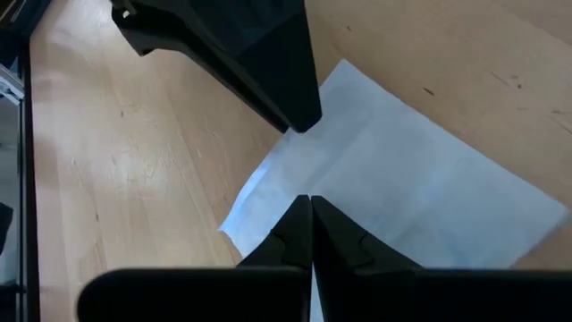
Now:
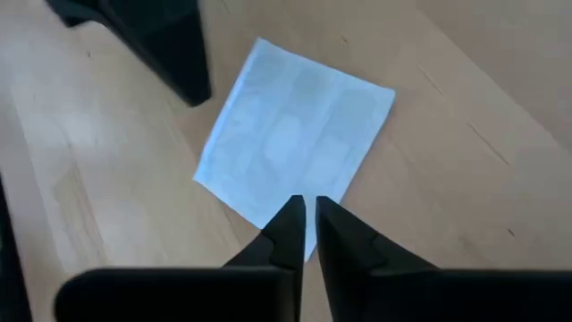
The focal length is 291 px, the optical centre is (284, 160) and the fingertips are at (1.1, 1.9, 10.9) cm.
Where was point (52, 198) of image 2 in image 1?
[76, 274]
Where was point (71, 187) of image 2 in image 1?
[94, 260]
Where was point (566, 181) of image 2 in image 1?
out of view
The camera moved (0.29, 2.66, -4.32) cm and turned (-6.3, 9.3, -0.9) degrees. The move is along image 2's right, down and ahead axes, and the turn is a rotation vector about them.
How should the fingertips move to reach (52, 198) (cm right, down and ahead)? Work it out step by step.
Same point in image 1: (76, 274)
Lens distortion: small
Corrected for the turn = (76, 274) rotated by (6.3, -9.3, 0.9) degrees = (3, 248)
Shift in y = 248 − 198 = 50 px
Pixels from centre = 248 − 160 = 88 px
Depth = (focal length × move down − pixels from centre × move ahead) / shift = (291 × 2.66 − 88 × (-4.32)) / 50 = (774.06 − (-380.16)) / 50 = 1154.22 / 50 = 23.1 cm
Right of the camera ≈ -18.7 cm
Down from the camera ≈ 3.0 cm
From the fingertips = (right, down, depth) − fingertips = (-18.7, 3.0, 23.1) − (1.1, 1.9, 10.9) = (-19.8, 1.1, 12.2) cm
Is that point where the fingertips would close? no
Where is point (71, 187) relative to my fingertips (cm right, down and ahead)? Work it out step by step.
Same point in image 1: (94, 260)
Lens distortion: small
Corrected for the turn = (94, 260) rotated by (6.3, -9.3, 0.9) degrees = (25, 232)
Shift in x = 25 − 71 = -46 px
Pixels from centre = 25 − 284 = -259 px
Depth = (focal length × move right − pixels from centre × move ahead) / shift = (291 × 0.29 − (-259) × (-4.32)) / (-46) = (84.39 − 1118.88) / (-46) = -1034.49 / (-46) = 22.5 cm
Right of the camera ≈ -16.6 cm
Down from the camera ≈ 2.1 cm
From the fingertips = (right, down, depth) − fingertips = (-16.6, 2.1, 22.5) − (1.1, 1.9, 10.9) = (-17.7, 0.2, 11.6) cm
Is that point where the fingertips would close? no
